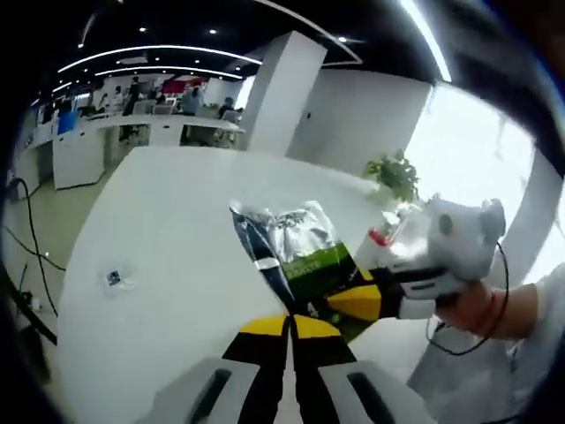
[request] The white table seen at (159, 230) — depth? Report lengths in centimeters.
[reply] Looking through the camera, the white table seen at (159, 230) is about 30.6 cm away.
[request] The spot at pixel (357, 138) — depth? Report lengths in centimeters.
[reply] Looking through the camera, the spot at pixel (357, 138) is about 237.4 cm away.
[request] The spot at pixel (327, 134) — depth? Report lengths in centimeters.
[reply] Looking through the camera, the spot at pixel (327, 134) is about 273.2 cm away.
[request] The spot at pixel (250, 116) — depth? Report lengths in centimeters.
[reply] Looking through the camera, the spot at pixel (250, 116) is about 234.2 cm away.
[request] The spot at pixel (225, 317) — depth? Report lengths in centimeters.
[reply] Looking through the camera, the spot at pixel (225, 317) is about 22.7 cm away.
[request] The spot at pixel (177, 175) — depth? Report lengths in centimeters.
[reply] Looking through the camera, the spot at pixel (177, 175) is about 51.8 cm away.
